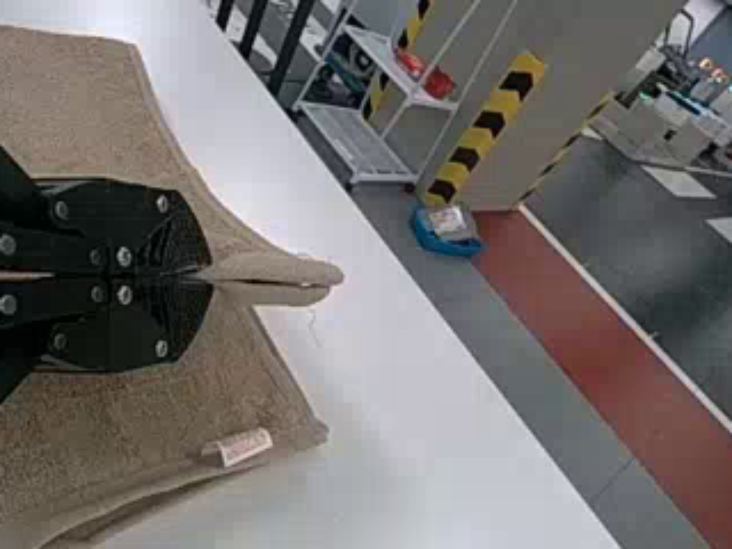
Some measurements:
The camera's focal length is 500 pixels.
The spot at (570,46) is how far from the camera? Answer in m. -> roughly 1.95 m
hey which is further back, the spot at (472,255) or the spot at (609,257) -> the spot at (609,257)
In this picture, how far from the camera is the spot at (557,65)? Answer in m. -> roughly 1.99 m
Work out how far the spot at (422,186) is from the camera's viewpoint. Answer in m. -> roughly 2.40 m
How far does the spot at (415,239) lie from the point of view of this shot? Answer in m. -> roughly 2.15 m
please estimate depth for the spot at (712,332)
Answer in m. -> roughly 3.07 m
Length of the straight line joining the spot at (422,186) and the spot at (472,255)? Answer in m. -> roughly 0.42 m
